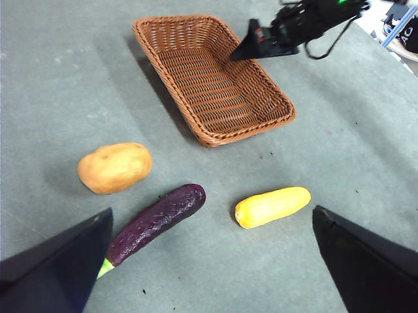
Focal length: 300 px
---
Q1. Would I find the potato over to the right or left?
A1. left

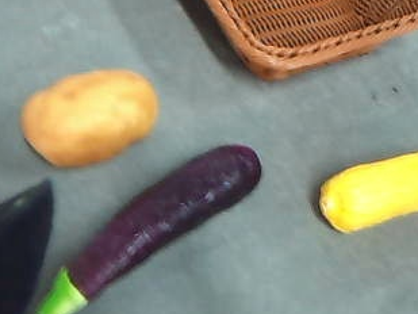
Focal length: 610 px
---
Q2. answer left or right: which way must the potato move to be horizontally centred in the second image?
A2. right

